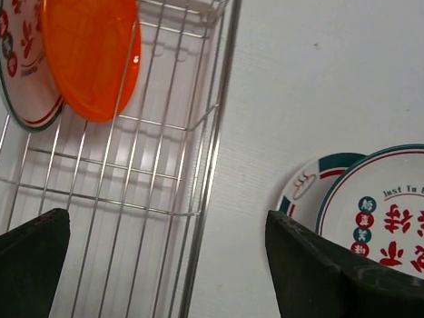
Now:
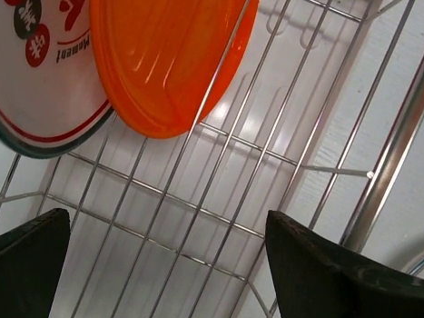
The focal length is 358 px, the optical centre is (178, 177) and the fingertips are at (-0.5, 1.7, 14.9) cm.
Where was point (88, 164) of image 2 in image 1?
[46, 154]
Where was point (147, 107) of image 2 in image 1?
[84, 99]
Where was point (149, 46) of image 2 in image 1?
[76, 71]
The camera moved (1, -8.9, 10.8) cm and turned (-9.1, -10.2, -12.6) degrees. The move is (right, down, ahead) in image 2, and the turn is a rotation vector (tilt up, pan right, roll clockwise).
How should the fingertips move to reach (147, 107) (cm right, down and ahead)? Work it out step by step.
Match in image 1: (84, 99)
Lens distortion: small
With the camera's turn undone = (84, 99) rotated by (9.1, 10.2, 12.6) degrees = (172, 28)
Shift in y = 28 - 107 = -79 px
Pixels from centre = 28 - 177 = -149 px
Depth = (focal length * move down - pixels from centre * move ahead) / shift = (358 * (-8.9) - (-149) * 10.8) / (-79) = (-3186.2 - (-1609.2)) / (-79) = -1577 / (-79) = 20.0 cm
Right of the camera = (x - centre x) * depth / focal length = (147 - 178) * 20.0 / 358 = -1.7 cm
Down from the camera = (y - centre y) * depth / focal length = (107 - 177) * 20.0 / 358 = -3.9 cm
Offset = (right, down, depth) - fingertips = (-1.7, -3.9, 20.0) - (-0.5, 1.7, 14.9) = (-1.2, -5.6, 5.1) cm
Between the fingers? no
